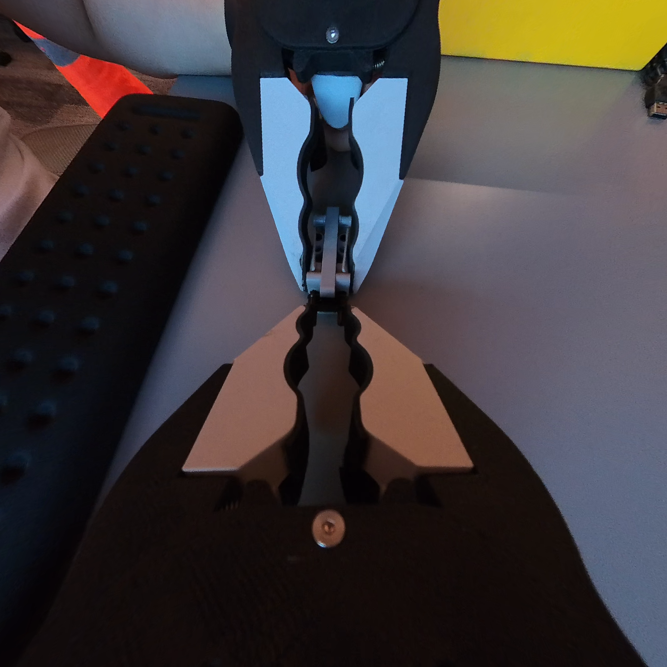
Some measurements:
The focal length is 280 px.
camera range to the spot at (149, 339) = 155 millimetres
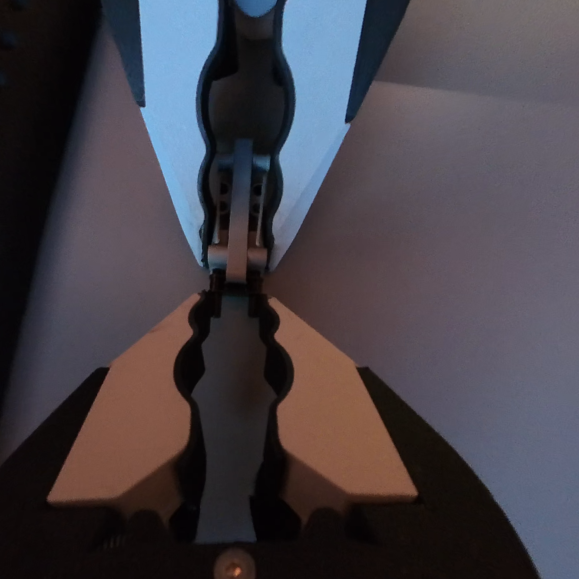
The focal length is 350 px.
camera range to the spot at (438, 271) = 178 millimetres
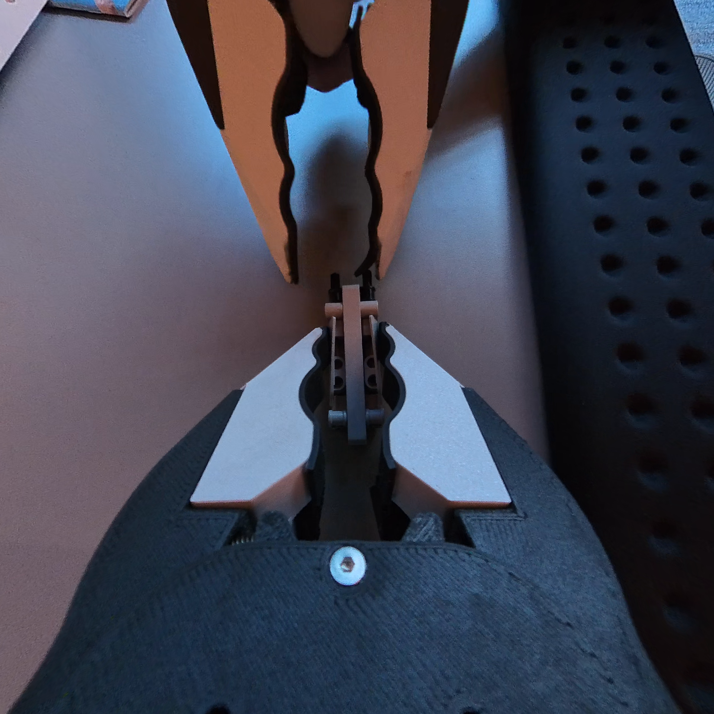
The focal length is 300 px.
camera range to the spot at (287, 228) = 131 millimetres
